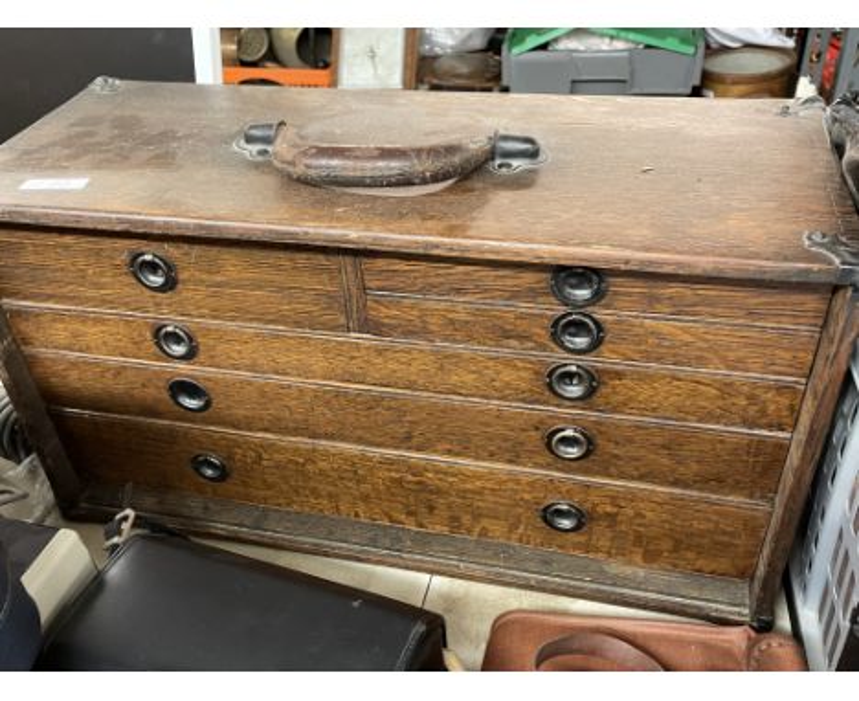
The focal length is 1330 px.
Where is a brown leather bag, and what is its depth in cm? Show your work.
Pixel: (634, 645)
Edge pixels: (490, 641), (803, 656)
Apparent size = √((803 − 490)² + (656 − 641)²) = 313 px
Actual size ≈ 21.6 cm
Distance = focal length × actual size / apparent size = 1330 × 21.6 / 313 = 91.8 cm
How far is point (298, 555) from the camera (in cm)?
100.8
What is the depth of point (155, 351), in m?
0.909
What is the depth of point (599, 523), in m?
0.921
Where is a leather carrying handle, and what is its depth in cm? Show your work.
Pixel: (386, 158)
Edge pixels: (239, 144), (540, 162)
Apparent size = √((540 − 239)² + (162 − 144)²) = 302 px
Actual size ≈ 18.4 cm
Distance = focal length × actual size / apparent size = 1330 × 18.4 / 302 = 81.0 cm
